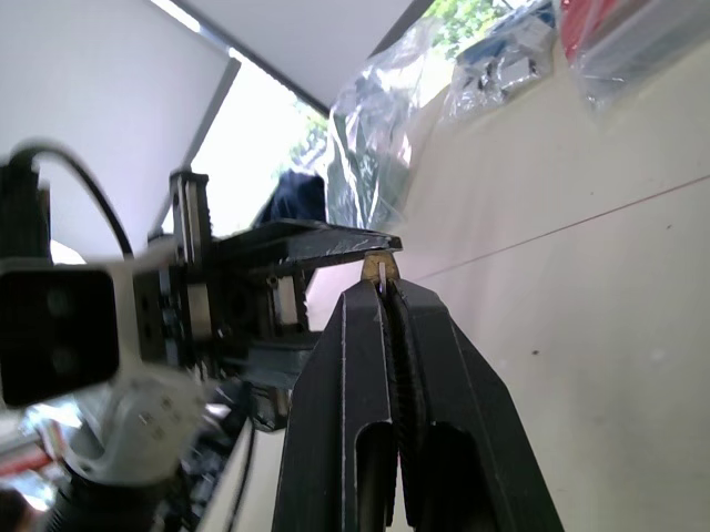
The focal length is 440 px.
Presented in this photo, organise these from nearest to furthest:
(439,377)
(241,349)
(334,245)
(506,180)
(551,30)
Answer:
(439,377) → (334,245) → (241,349) → (506,180) → (551,30)

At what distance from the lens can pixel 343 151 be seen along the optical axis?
601 millimetres

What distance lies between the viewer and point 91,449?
206mm

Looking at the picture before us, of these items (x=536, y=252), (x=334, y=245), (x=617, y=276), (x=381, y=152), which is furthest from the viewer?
(x=381, y=152)

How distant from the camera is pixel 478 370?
0.221 feet

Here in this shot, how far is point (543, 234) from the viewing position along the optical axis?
295mm

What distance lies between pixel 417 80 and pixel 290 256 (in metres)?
0.541

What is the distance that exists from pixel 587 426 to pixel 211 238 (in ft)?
0.603

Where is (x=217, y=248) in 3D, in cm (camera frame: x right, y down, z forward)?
(-4.8, -0.6, 16.1)

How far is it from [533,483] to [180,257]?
0.141m

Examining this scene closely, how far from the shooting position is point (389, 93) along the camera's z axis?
585 mm

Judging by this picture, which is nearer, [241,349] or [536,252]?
[241,349]

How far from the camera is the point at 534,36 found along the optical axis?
18.26 inches

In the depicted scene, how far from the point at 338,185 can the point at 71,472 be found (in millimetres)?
469

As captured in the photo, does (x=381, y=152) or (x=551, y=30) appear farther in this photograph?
(x=381, y=152)

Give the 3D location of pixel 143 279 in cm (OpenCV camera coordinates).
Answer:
(-7.9, 0.5, 16.8)

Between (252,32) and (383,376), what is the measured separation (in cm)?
116.6

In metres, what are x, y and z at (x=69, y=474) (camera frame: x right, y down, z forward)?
(-0.140, 0.105, 0.217)

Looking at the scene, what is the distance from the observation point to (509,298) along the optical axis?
0.290 meters

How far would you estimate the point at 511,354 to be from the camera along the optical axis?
10.39 inches

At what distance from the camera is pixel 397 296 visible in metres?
0.087

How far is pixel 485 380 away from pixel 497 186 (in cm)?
33.8

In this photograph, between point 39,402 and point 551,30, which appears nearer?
point 39,402
